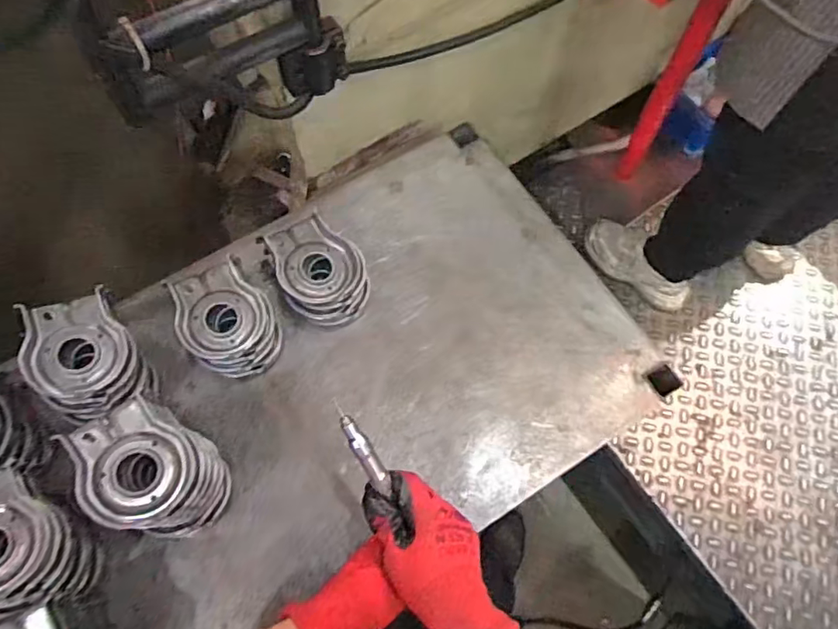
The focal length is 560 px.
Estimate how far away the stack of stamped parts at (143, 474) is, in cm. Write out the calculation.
Edges: (72, 468), (229, 469)
True size: about 17.3 cm
Apparent size = sqrt((229 - 72)^2 + (469 - 468)^2) = 157 px
Distance from the camera = focal length * true size / apparent size = 560 * 17.3 / 157 = 61.7 cm
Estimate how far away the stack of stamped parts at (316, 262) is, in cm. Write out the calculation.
Edges: (299, 222), (346, 324)
True size: about 15.1 cm
Apparent size = sqrt((346 - 299)^2 + (324 - 222)^2) = 112 px
Distance from the camera = focal length * true size / apparent size = 560 * 15.1 / 112 = 75.5 cm
